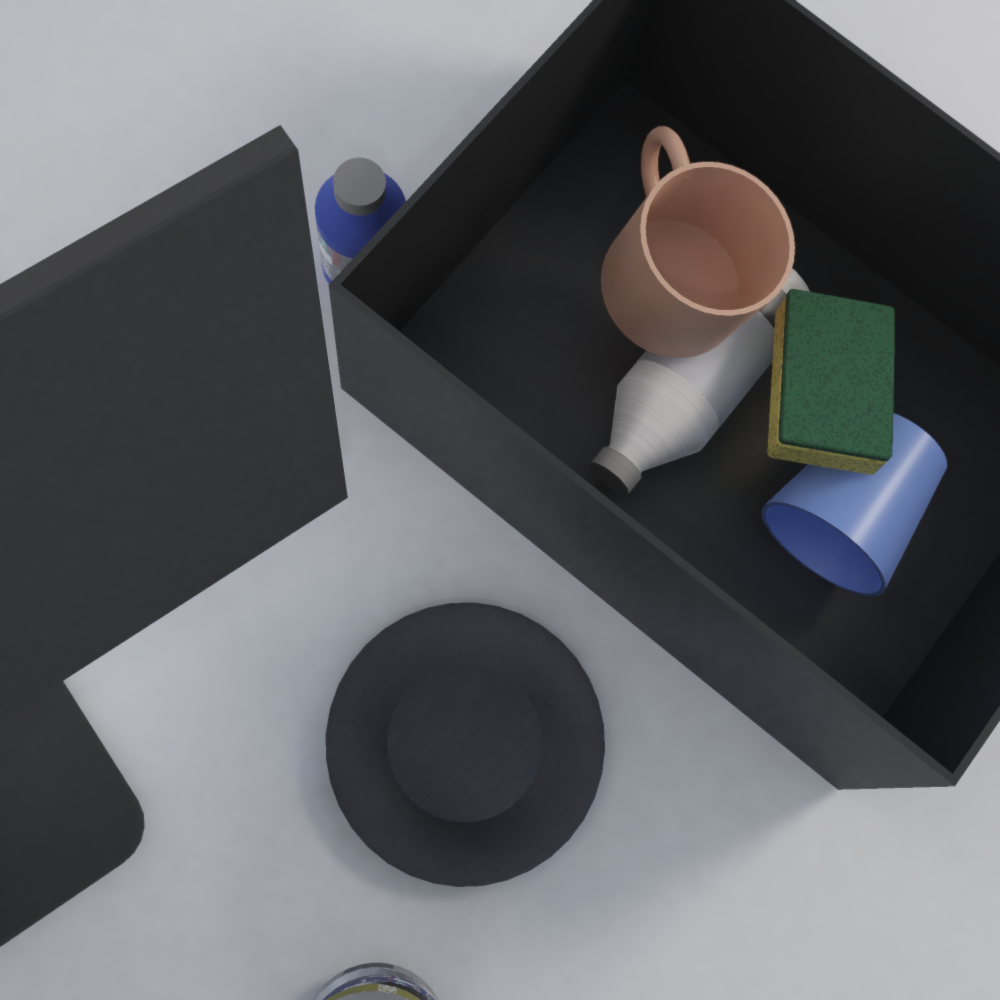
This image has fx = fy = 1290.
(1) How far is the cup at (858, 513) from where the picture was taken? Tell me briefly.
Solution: 74.2 cm or so.
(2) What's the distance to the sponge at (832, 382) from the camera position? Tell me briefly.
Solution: Roughly 74.3 cm.
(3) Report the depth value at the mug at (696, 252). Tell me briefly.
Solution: It's roughly 78.3 cm from the lens.
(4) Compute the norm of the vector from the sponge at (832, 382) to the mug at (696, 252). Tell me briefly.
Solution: I get 11.7 cm.
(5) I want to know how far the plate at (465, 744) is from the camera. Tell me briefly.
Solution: I'd say 77.7 cm.
